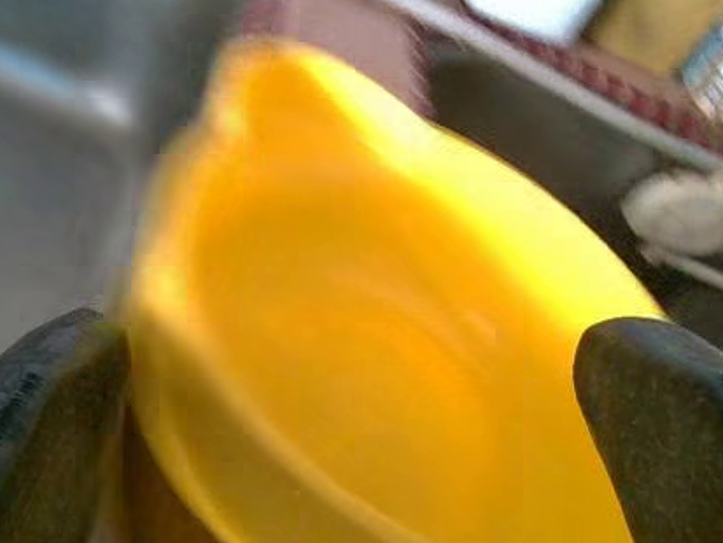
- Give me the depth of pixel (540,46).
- About 42.2cm.
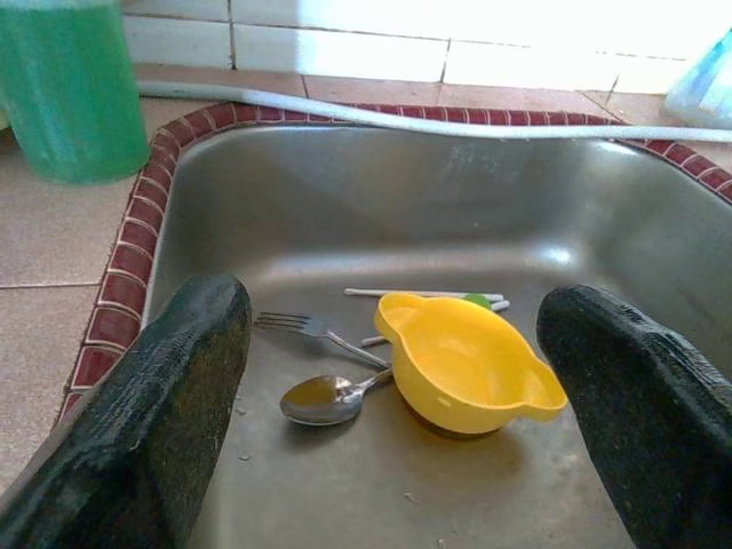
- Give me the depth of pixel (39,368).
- About 15.6cm.
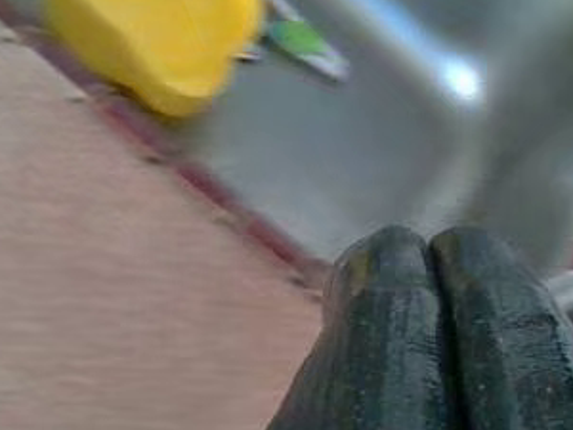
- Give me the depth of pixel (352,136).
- About 42.7cm.
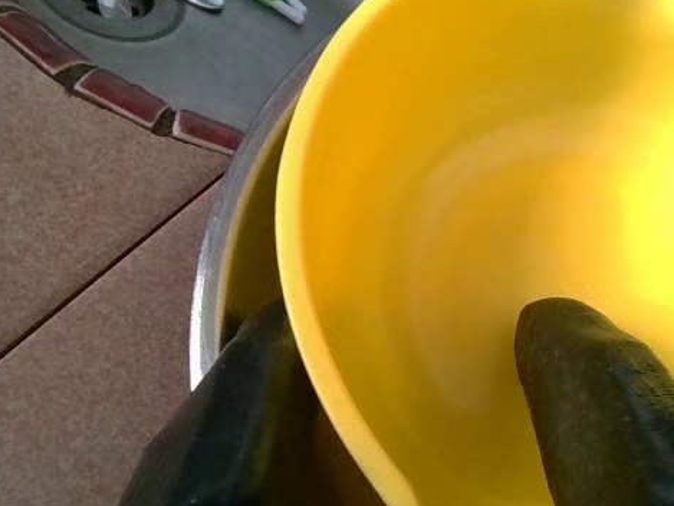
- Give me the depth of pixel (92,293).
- About 11.0cm.
